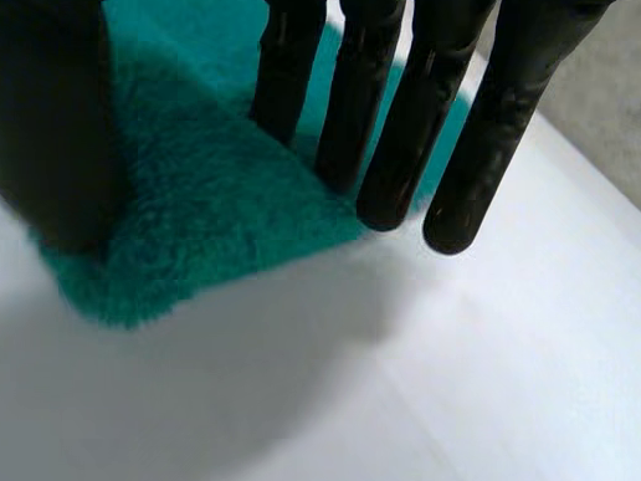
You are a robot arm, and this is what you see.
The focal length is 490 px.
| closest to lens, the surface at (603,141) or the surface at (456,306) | The surface at (456,306). |
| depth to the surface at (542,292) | 25.0 centimeters. |
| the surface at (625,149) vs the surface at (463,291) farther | The surface at (625,149). |
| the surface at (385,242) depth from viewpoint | 19.1 centimeters. |
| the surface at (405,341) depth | 16.4 centimeters. |
